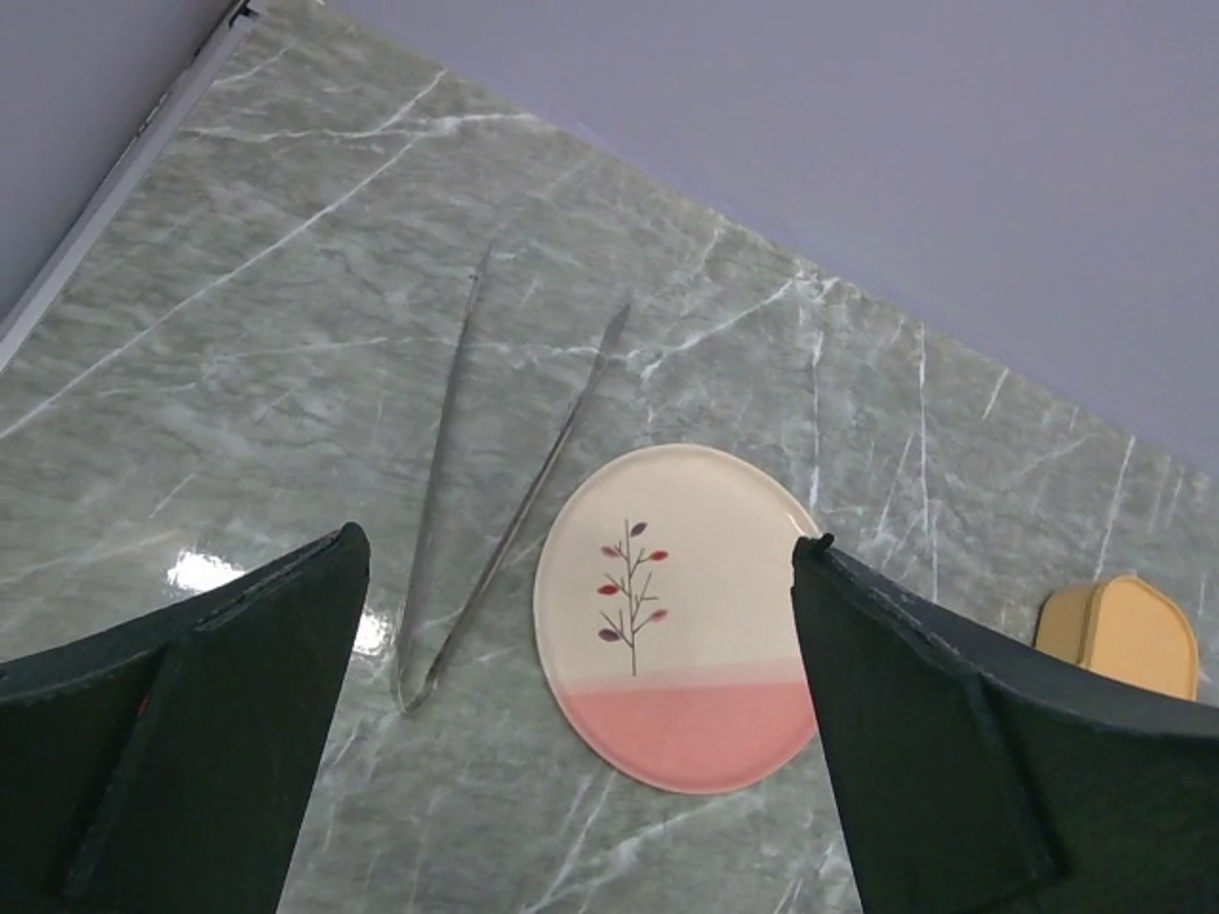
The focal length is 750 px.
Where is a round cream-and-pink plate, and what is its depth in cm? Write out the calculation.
Location: (661, 589)
Edges: (673, 789), (676, 444)
Size in the image = √((676 - 673)² + (789 - 444)²) = 345 px
Actual size ≈ 20.6 cm
Distance from the camera = focal length · actual size / size in the image = 750 · 20.6 / 345 = 44.8 cm
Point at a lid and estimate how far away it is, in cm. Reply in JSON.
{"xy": [1139, 642], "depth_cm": 52.3}
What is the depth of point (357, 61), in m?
0.495
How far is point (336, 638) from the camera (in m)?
0.135
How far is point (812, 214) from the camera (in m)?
0.555
